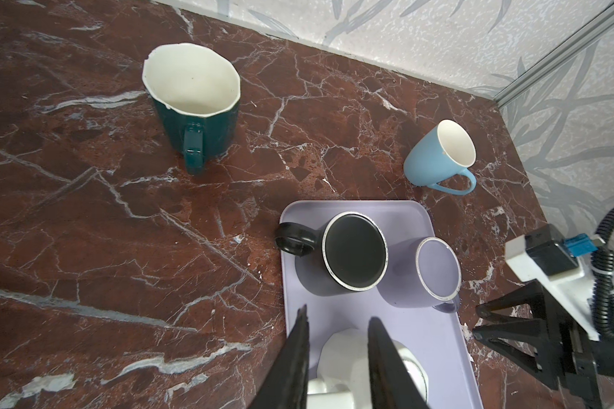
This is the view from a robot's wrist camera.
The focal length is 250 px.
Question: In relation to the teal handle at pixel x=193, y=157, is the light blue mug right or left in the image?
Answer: Right.

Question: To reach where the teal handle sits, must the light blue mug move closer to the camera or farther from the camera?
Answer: Closer.

